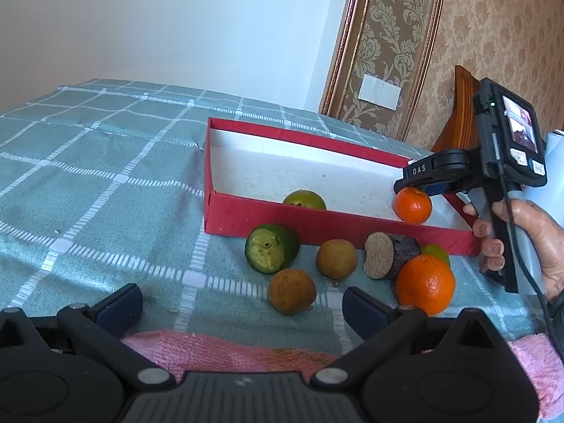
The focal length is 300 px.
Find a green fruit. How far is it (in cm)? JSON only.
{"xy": [272, 246], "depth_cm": 18.6}
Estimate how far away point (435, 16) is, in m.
0.765
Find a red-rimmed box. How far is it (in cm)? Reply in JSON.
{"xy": [254, 163], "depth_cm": 33.8}
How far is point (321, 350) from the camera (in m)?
0.147
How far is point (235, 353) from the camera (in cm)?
12.5
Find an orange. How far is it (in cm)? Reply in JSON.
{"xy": [424, 281], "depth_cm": 16.4}
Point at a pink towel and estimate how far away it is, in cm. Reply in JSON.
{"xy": [180, 353], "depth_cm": 11.8}
